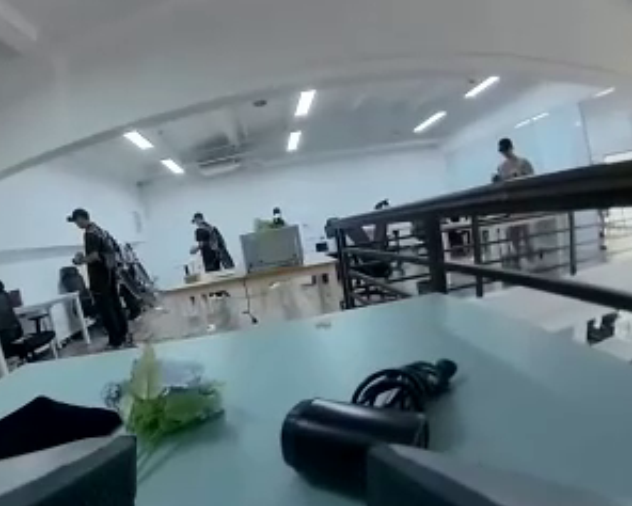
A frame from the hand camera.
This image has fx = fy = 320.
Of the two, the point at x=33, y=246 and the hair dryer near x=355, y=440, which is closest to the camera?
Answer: The hair dryer near x=355, y=440.
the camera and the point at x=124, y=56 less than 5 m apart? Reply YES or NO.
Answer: YES.
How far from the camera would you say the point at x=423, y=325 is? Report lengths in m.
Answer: 0.63 m.
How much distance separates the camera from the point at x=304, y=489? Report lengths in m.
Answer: 0.24 m.
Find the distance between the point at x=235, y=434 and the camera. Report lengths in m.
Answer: 0.34 m.
